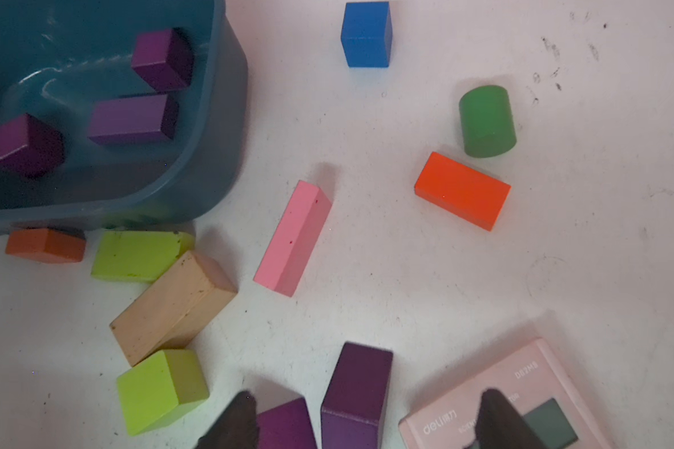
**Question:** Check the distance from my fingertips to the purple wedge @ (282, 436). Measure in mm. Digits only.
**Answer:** 130

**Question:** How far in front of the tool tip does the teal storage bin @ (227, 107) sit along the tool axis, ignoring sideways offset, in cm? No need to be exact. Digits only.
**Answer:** 18

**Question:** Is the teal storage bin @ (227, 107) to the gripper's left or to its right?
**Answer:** left

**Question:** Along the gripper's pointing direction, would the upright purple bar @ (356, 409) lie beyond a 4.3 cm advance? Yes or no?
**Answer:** Yes.

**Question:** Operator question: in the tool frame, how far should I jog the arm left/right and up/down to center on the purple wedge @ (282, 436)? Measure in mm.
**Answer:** left by 44 / down by 106

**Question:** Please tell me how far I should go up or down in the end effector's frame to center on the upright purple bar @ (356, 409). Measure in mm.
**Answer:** down by 82

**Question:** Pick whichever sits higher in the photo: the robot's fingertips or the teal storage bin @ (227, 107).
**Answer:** The teal storage bin @ (227, 107).

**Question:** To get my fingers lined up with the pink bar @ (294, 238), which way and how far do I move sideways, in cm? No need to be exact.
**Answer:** left by 4

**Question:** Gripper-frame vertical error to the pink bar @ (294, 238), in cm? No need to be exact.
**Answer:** down by 3

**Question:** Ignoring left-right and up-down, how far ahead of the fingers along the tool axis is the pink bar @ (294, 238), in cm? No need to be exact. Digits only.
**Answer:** 12

